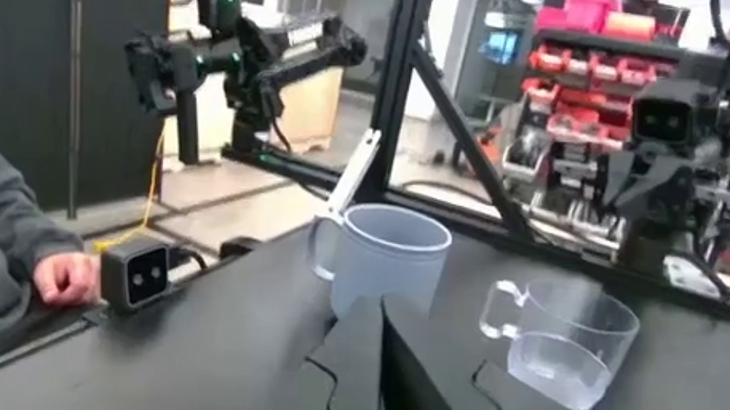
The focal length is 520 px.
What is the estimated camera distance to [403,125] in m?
0.75

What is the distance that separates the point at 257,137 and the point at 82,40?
191.7cm

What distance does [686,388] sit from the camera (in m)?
0.44

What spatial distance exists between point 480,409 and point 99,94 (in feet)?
9.05

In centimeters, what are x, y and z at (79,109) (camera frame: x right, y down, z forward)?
(-134.3, -45.0, 236.9)

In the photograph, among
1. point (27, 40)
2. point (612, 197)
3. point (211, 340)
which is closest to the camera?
point (211, 340)

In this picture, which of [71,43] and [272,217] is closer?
[71,43]

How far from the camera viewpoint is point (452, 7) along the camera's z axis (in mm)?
4376

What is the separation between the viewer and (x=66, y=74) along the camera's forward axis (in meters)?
2.27

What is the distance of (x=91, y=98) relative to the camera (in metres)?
2.41

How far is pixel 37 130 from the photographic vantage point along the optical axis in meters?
2.22

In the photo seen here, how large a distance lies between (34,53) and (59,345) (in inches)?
89.28

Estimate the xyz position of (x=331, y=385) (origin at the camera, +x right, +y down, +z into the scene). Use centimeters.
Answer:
(-0.4, 2.3, 6.6)

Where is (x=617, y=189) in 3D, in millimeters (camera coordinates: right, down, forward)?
(220, -13, 473)

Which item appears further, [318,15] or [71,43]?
[71,43]

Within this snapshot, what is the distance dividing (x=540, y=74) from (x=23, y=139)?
219.9cm

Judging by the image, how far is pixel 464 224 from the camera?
71.3 centimetres

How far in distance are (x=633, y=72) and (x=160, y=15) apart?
84.23 inches

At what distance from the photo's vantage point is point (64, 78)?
2.27 meters

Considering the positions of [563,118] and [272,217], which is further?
[272,217]

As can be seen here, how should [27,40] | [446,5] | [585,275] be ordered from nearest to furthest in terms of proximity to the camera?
[585,275] → [27,40] → [446,5]

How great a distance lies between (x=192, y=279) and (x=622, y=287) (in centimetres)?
48.9

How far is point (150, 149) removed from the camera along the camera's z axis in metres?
2.78
